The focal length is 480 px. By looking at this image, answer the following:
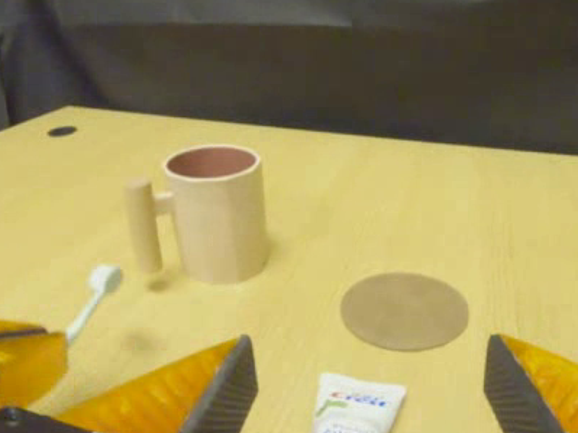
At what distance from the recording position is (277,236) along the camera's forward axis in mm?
457

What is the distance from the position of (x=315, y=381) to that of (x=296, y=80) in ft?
1.868

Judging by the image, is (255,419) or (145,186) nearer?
(255,419)

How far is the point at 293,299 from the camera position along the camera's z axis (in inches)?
14.57

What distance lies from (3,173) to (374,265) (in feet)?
1.884

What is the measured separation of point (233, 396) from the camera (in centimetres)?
13.3

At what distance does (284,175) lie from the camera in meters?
0.594

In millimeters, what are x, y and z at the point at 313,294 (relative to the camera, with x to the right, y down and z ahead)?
(18, 73, 373)

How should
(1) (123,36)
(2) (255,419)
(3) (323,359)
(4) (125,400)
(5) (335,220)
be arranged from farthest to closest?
1. (1) (123,36)
2. (5) (335,220)
3. (3) (323,359)
4. (2) (255,419)
5. (4) (125,400)

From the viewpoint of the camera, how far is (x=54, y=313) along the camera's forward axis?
348 mm

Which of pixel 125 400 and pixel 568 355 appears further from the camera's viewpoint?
pixel 568 355

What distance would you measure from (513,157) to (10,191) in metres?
0.734

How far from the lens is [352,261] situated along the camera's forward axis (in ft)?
1.366

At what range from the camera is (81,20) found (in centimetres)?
81.7

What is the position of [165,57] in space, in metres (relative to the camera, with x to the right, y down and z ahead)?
(-0.239, -0.319, 0.784)

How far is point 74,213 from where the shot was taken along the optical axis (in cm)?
50.6

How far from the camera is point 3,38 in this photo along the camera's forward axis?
0.881 meters

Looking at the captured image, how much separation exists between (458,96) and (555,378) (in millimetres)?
618

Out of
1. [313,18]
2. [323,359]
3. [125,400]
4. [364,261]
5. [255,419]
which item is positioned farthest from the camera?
[313,18]

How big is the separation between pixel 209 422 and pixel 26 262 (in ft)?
1.268

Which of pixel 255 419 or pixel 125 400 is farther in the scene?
pixel 255 419

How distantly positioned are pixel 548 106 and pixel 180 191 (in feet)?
1.804

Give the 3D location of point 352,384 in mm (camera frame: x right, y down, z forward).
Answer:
(35, 124, 278)
